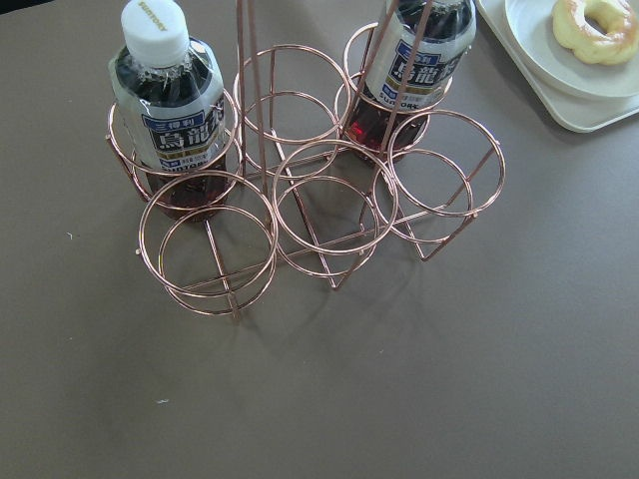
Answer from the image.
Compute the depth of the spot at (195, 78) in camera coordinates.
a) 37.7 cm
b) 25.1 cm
b
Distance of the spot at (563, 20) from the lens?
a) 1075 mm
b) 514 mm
b
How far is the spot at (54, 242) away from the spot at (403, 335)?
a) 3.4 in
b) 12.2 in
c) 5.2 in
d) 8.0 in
b
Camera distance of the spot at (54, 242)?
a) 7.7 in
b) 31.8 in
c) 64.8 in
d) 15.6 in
d
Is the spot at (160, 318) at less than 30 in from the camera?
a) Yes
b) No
a
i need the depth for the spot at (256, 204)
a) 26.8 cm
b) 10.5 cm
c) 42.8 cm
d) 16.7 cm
c
